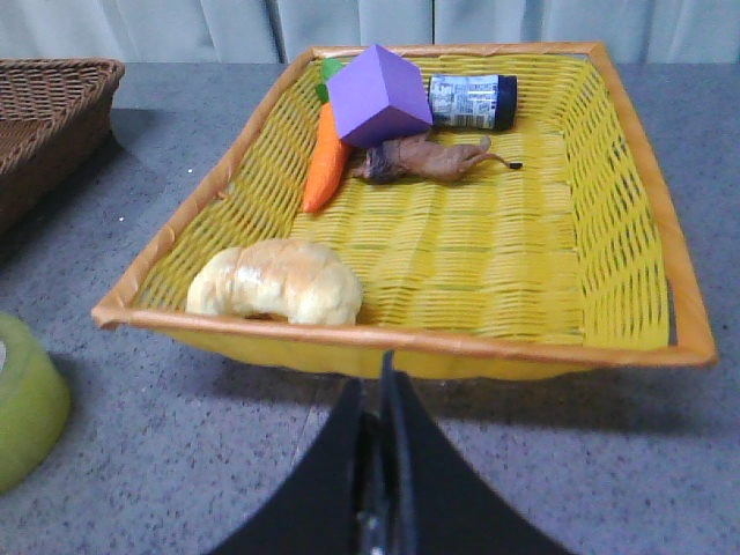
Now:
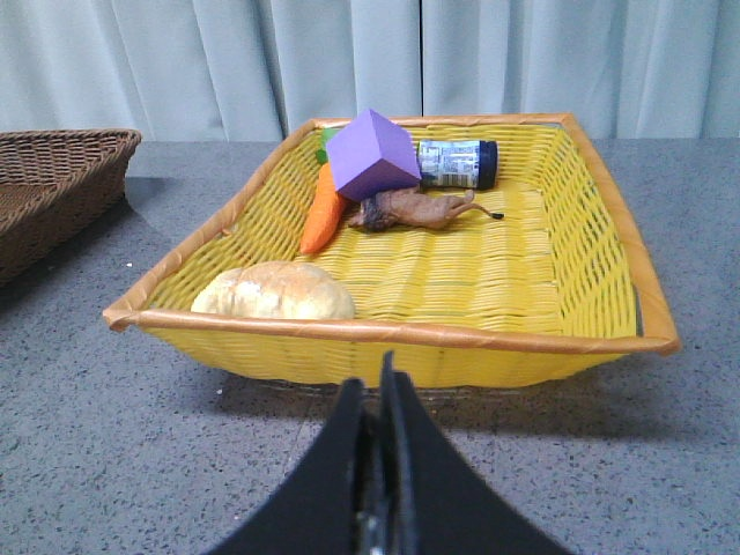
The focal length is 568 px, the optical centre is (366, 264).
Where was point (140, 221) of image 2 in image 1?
[130, 165]
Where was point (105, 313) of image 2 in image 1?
[95, 312]
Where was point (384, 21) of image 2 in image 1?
out of view
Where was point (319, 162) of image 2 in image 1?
[320, 99]
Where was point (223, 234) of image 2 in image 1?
[219, 197]
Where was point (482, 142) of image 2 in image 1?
[501, 78]
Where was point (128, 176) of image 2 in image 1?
[115, 108]
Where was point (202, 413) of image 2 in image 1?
[206, 396]
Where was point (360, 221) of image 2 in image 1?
[366, 173]
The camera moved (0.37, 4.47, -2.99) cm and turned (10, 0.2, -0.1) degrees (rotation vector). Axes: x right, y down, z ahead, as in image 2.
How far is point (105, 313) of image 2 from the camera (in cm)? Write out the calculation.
Same point in image 1: (95, 312)
Lens distortion: small
Without the rotation = (95, 312) rotated by (-10, -0.2, 0.1) degrees = (84, 414)
Disparity in y = 414 - 313 = 101 px
Pixels from centre = 414 - 264 = 150 px
Depth = (focal length * move down - pixels from centre * move ahead) / disparity = (568 * 4.47 - 150 * (-2.99)) / 101 = (2538.96 - (-448.5)) / 101 = 2987.46 / 101 = 29.6 cm
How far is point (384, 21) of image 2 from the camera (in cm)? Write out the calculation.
Same point in image 1: out of view, so can't triangulate
Depth ≈ 68.3 cm
